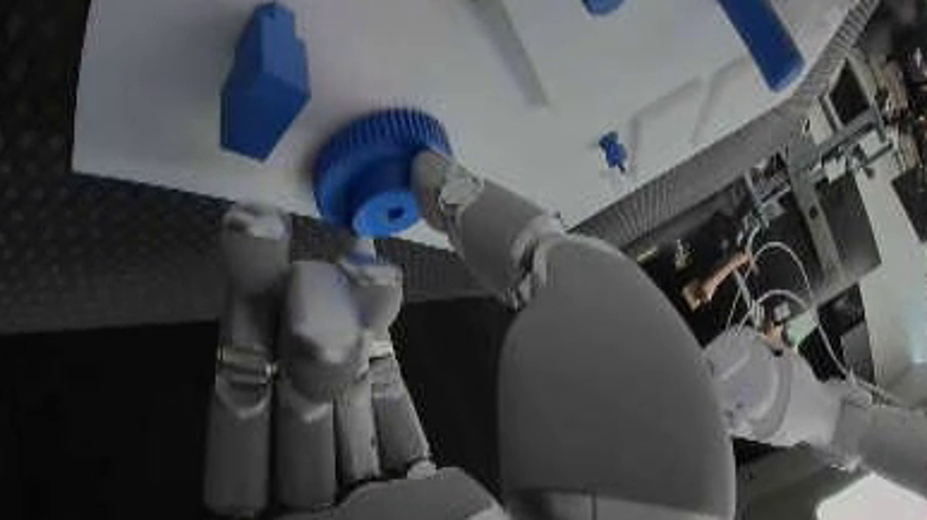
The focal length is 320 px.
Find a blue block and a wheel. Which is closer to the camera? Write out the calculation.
Blue block: pixel (267, 77), depth ≈ 5.3 cm
Wheel: pixel (377, 171), depth ≈ 11.5 cm
Comparison: 5.3 < 11.5
Closer to the camera: blue block
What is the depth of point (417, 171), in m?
0.109
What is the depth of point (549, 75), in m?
0.102
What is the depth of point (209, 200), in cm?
11.9
